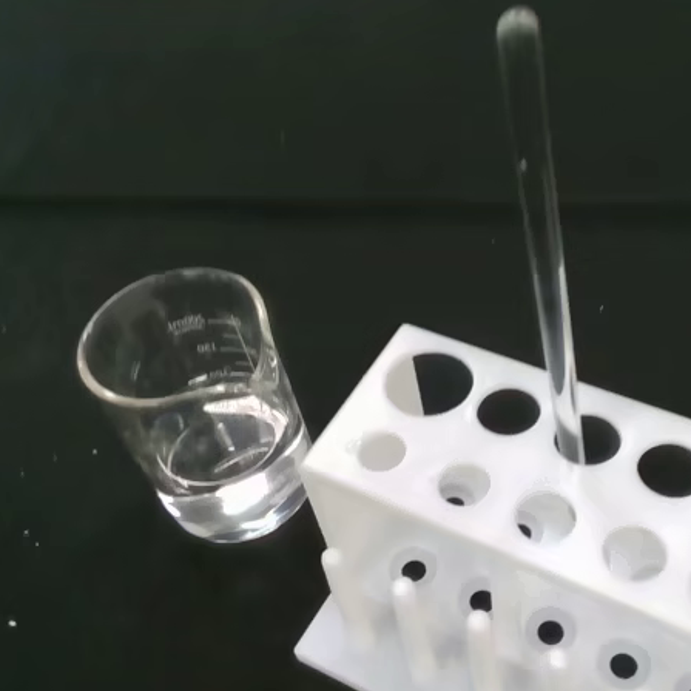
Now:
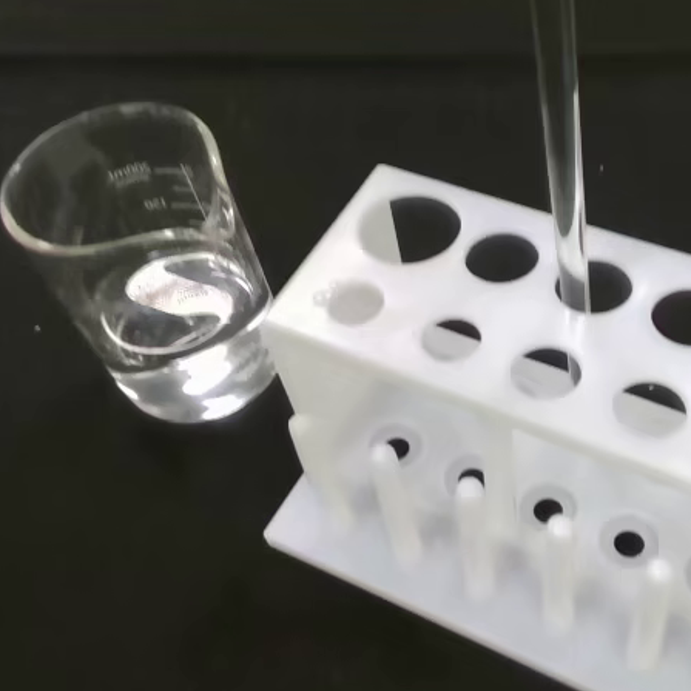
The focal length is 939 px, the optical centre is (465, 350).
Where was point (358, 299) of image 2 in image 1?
[384, 448]
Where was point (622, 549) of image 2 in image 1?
[617, 671]
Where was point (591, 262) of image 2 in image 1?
[584, 417]
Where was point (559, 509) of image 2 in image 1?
[560, 632]
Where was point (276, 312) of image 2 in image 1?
[313, 458]
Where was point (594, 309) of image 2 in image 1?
[587, 460]
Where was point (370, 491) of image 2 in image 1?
[390, 614]
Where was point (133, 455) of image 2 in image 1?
[177, 572]
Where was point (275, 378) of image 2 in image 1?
[306, 503]
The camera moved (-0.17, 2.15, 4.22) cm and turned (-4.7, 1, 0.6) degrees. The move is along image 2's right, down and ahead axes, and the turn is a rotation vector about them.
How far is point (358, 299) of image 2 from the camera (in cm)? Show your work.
Same point in image 1: (384, 448)
Lens distortion: small
Without the rotation = (384, 448) rotated by (4.7, -1, -0.6) degrees = (369, 372)
Disparity in y = 372 - 299 = 73 px
Pixels from centre = 372 - 350 = 22 px
Depth = (focal length * move down - pixels from centre * move ahead) / disparity = (939 * 2.15 - 22 * 4.22) / 73 = (2018.85 - 92.84) / 73 = 1926.01 / 73 = 26.4 cm
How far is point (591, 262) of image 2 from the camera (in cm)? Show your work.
Same point in image 1: (584, 417)
Lens distortion: small
Without the rotation = (584, 417) rotated by (4.7, -1, -0.6) degrees = (567, 339)
Disparity in y = 339 - 262 = 77 px
Pixels from centre = 339 - 350 = -11 px
Depth = (focal length * move down - pixels from centre * move ahead) / disparity = (939 * 2.15 - (-11) * 4.22) / 77 = (2018.85 - (-46.42)) / 77 = 2065.27 / 77 = 26.8 cm
